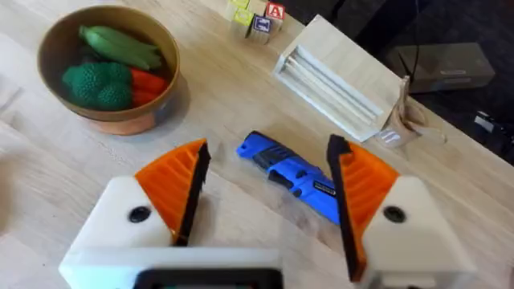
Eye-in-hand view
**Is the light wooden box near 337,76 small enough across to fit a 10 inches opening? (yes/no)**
Yes.

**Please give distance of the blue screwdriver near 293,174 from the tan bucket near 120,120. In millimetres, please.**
228 millimetres.

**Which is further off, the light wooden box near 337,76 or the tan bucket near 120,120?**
The light wooden box.

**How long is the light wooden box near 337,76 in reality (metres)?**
0.20 metres.

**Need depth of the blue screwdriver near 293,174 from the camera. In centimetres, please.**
41 centimetres.

